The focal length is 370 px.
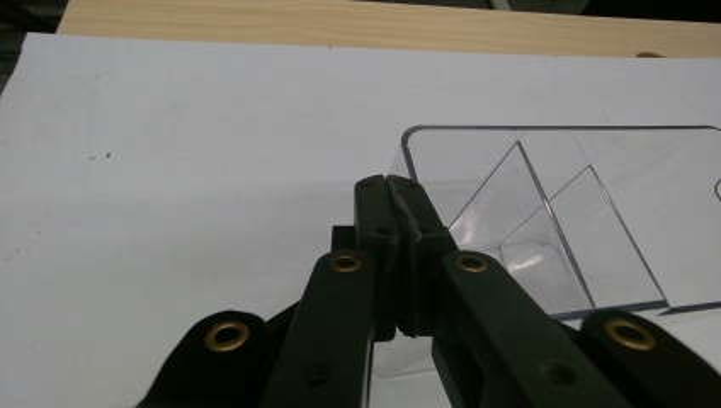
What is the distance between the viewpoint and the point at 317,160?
229 millimetres

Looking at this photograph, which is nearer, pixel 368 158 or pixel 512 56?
pixel 368 158

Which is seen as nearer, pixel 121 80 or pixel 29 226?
pixel 29 226

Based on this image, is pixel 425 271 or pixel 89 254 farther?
pixel 89 254

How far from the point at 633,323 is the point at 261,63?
0.873 feet

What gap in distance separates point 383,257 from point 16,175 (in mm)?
217

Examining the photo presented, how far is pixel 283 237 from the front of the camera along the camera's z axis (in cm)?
19.9

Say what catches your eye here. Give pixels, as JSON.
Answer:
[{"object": "clear divided tray", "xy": [551, 213]}]

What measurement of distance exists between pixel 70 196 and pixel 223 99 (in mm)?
103

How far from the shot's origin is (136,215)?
0.632 ft

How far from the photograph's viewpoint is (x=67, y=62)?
0.781 feet

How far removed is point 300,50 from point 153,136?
0.411 ft

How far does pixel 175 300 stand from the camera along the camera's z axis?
0.572 feet

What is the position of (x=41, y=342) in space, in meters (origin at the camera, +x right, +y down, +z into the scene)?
(-0.136, 0.059, 0.157)

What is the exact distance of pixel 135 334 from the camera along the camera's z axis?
16.4 cm

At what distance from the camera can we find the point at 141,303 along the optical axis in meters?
0.171

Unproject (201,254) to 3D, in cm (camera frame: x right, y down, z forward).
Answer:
(-8.1, 2.5, 18.8)

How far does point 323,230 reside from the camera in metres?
0.205
